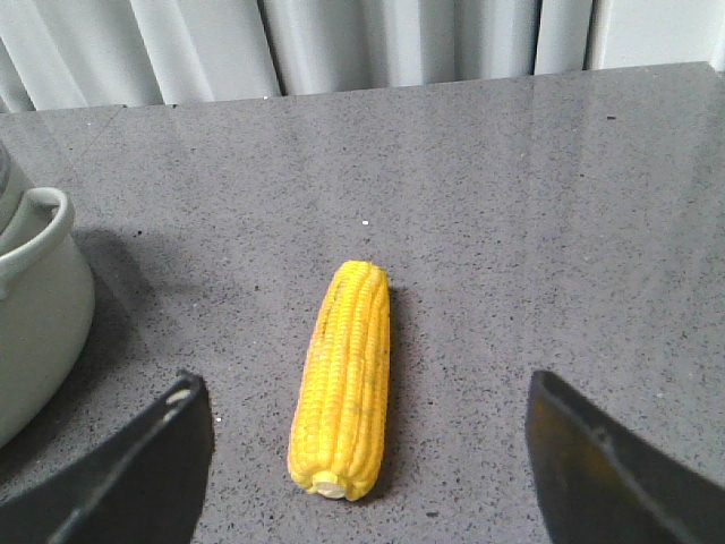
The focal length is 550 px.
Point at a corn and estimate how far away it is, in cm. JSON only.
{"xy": [338, 425], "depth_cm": 28.1}
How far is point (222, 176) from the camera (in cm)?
56.1
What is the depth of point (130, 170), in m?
0.591
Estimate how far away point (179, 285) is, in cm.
44.8
